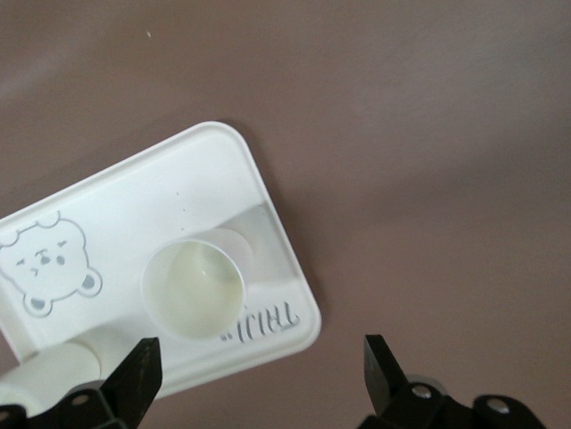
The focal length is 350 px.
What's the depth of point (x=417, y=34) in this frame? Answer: 0.273 metres
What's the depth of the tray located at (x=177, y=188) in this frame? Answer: 0.311 metres
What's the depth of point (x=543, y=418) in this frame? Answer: 0.319 metres
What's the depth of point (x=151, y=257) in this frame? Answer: 0.313 metres
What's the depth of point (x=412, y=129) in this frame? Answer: 0.286 metres
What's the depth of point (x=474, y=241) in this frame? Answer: 0.297 metres
